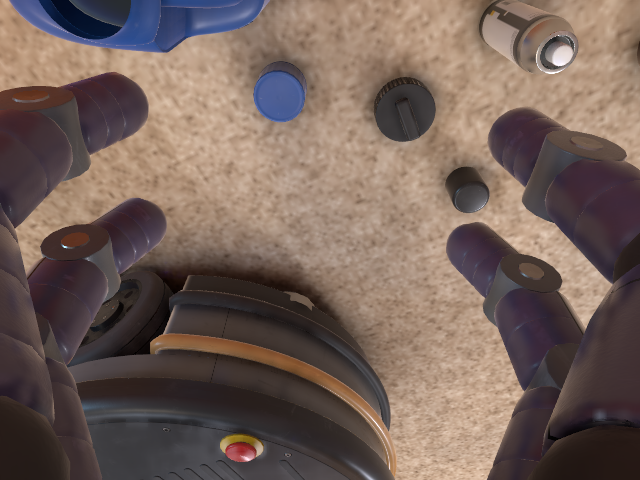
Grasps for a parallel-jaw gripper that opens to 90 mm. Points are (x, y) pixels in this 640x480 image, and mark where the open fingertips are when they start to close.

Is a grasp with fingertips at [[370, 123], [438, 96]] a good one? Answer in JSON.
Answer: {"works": true}

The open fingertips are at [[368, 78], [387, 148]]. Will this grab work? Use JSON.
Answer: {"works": false, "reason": "slips"}

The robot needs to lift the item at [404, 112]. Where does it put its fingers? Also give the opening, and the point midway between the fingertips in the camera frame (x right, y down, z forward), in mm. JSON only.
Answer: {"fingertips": [[367, 125], [439, 89]], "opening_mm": 90, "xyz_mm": [97, -155, 515]}

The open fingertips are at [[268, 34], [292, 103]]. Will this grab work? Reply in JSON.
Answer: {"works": false, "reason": "finger_hits_object"}

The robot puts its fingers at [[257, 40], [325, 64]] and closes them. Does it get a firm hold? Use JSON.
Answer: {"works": false, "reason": "slips"}

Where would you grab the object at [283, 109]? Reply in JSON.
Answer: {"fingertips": [[248, 76], [313, 99]]}

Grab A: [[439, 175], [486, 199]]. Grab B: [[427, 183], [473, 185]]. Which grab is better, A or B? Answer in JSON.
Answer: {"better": "A", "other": "finger_hits_object"}

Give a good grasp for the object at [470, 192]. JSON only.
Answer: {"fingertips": [[441, 198], [489, 173]]}

